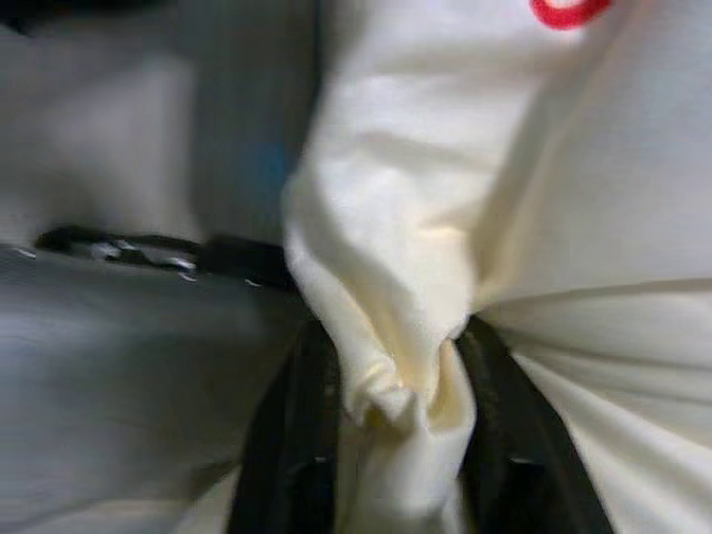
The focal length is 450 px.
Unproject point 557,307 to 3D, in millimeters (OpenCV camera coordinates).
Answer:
(37, 8, 83)

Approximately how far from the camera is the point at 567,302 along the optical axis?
0.082 m

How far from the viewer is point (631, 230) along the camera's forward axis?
0.072 meters

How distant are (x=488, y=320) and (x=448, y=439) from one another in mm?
29

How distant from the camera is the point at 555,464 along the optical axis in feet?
0.212

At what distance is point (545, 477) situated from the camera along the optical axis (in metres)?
0.064

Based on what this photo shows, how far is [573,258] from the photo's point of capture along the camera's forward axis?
0.079 metres

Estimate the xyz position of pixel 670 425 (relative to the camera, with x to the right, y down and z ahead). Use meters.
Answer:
(0.060, 0.031, 0.085)

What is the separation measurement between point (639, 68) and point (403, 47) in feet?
0.112

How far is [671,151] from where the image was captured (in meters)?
0.065

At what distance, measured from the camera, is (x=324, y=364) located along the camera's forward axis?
0.251 ft

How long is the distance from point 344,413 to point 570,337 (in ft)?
0.146

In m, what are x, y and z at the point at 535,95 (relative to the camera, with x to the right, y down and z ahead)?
(0.030, -0.028, 0.075)

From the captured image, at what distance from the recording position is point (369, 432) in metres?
0.074

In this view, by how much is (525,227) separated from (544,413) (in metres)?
0.033

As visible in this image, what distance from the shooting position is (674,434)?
0.280ft

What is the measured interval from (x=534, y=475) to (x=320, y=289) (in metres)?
0.044

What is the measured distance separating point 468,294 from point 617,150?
1.36 inches
